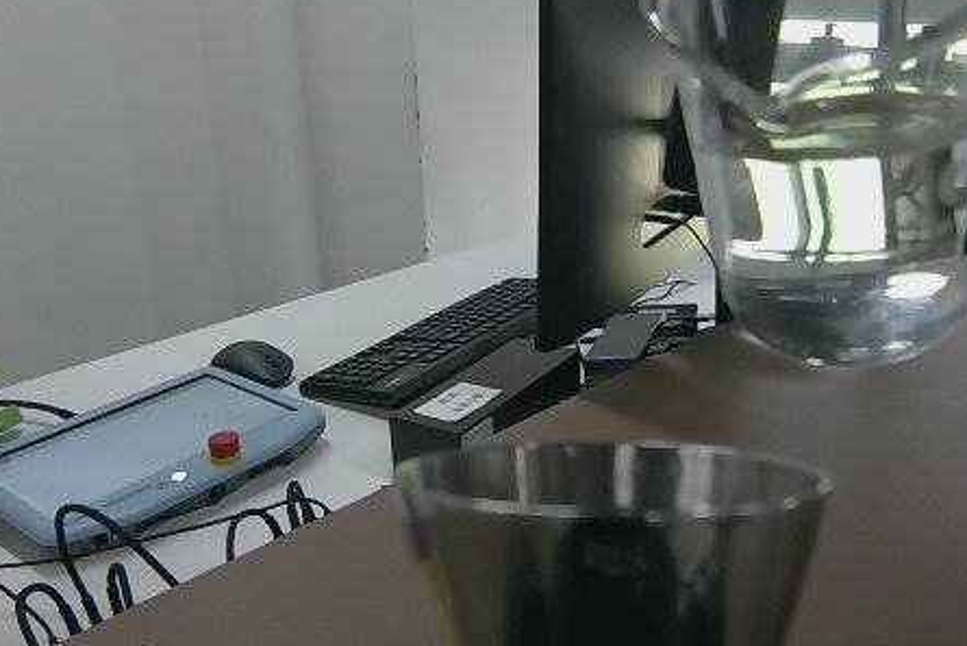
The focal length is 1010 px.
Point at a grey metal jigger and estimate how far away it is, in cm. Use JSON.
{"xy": [616, 584], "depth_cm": 12.8}
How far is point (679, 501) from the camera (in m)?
0.148
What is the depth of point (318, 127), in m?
2.552
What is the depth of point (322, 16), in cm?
243.5
